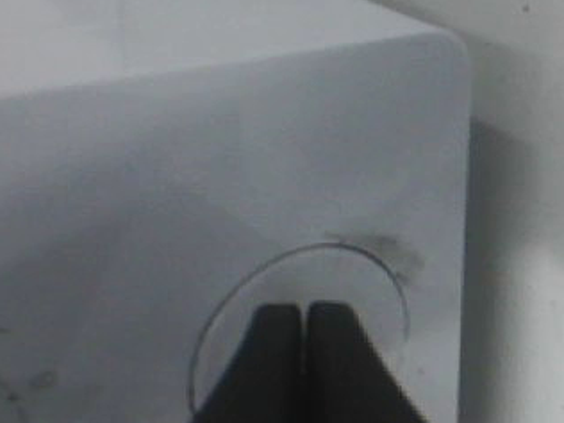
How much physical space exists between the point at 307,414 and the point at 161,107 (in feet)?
0.137

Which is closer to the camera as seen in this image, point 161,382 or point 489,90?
point 161,382

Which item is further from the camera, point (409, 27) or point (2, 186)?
point (409, 27)

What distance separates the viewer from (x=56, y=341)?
0.117 meters

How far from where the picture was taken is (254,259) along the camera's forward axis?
127mm

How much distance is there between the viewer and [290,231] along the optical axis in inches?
5.05

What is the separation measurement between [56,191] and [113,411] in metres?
0.033

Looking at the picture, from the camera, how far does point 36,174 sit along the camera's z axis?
0.356 ft

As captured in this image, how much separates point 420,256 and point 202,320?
3.7 centimetres

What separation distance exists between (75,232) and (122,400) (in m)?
0.026

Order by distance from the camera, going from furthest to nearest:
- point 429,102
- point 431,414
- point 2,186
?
point 431,414 > point 429,102 > point 2,186

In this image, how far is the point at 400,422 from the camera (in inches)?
3.50

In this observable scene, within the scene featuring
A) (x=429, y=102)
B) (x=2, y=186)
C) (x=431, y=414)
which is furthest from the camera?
(x=431, y=414)

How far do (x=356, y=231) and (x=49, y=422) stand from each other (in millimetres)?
50

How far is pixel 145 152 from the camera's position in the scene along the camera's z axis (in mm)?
114

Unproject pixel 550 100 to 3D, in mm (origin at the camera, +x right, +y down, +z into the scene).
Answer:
(43, -18, 143)

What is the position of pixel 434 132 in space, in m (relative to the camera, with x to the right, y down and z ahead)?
(0.023, -0.012, 0.135)

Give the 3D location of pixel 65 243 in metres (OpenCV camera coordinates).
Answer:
(-0.027, 0.004, 0.113)

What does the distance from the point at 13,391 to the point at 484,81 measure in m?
0.093

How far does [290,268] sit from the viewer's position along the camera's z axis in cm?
13.0

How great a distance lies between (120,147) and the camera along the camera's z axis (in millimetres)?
112

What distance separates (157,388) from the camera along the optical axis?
5.00 inches

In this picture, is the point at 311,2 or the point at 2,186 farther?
the point at 311,2
